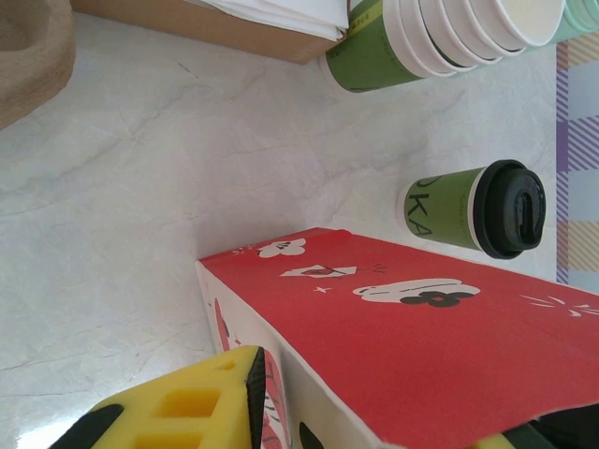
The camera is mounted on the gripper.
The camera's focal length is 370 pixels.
Input: 4 cm of clearance, enough for the takeout coffee at (446,210)? Write 1 for yes and 0 for no.
Output: 0
Input: What's the depth to the takeout coffee at (446,210)? I need it in cm.
Output: 33.6
Input: How much distance separates the camera from the red paper bag at (431,347)? I need it in cm.
Output: 8.0
